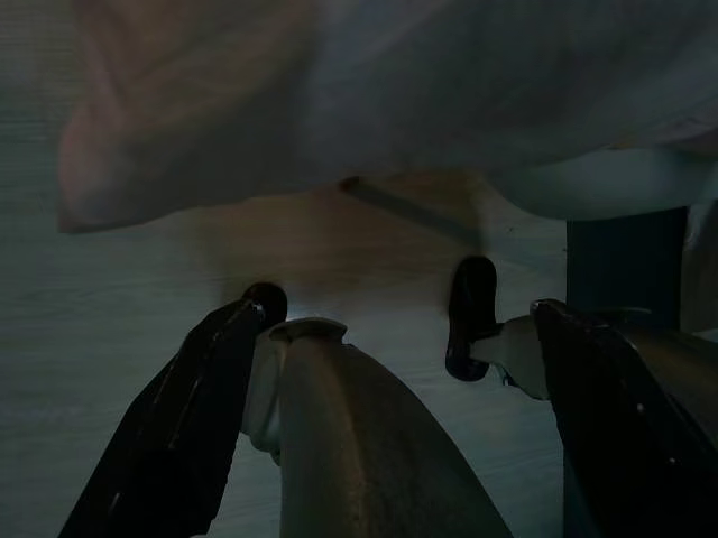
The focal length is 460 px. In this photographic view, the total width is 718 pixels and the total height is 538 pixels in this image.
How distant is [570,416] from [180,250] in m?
0.562

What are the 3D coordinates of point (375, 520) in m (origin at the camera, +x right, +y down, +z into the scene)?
(0.004, 0.073, 0.131)

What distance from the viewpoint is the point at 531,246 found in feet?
2.319

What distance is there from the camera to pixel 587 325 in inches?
3.58

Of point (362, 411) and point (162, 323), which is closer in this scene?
point (362, 411)

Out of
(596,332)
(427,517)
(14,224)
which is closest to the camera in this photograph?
(596,332)

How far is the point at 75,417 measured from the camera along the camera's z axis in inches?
22.43

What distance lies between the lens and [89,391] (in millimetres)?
571

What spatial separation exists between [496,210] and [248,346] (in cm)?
63.8

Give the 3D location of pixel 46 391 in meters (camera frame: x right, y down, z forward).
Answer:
(-0.389, 0.152, 0.558)

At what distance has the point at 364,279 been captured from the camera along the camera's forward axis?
25.21 inches

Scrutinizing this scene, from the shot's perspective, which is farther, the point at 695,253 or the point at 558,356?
the point at 695,253

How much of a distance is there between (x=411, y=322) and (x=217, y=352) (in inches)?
23.23

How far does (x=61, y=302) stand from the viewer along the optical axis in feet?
1.811

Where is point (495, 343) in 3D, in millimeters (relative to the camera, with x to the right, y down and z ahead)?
(159, 91, 548)

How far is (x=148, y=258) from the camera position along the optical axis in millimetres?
572

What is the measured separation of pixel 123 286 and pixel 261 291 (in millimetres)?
169

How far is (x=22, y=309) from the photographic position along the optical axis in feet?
1.778

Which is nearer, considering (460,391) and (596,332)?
(596,332)

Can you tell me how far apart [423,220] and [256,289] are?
0.833 ft

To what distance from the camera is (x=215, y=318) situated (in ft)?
0.305

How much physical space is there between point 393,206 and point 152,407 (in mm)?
589

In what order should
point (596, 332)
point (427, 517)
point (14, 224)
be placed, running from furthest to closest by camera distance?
point (14, 224) > point (427, 517) > point (596, 332)
